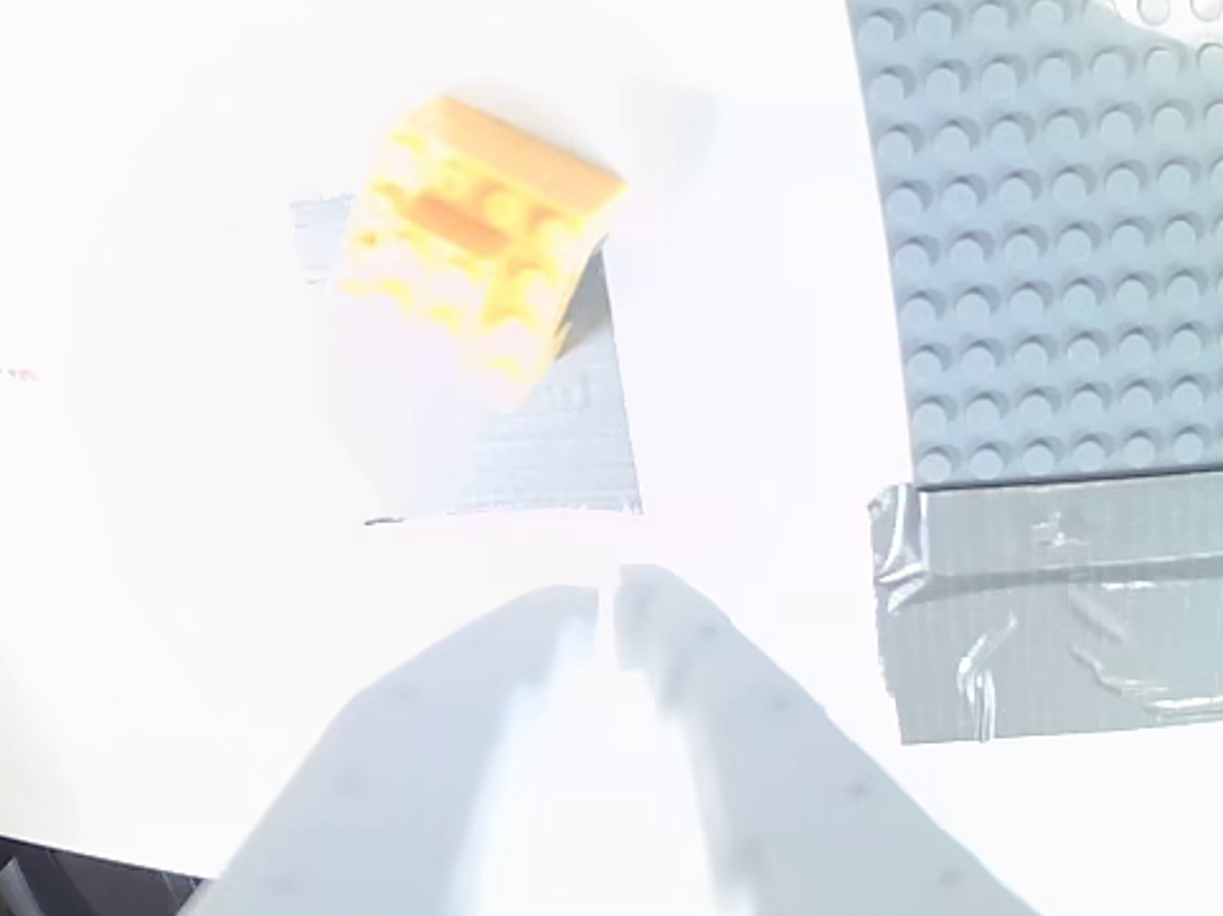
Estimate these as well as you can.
[request] Let me know whether the orange Lego brick at pixel (x=475, y=224) exceeds 2 centimetres in width.
[reply] yes
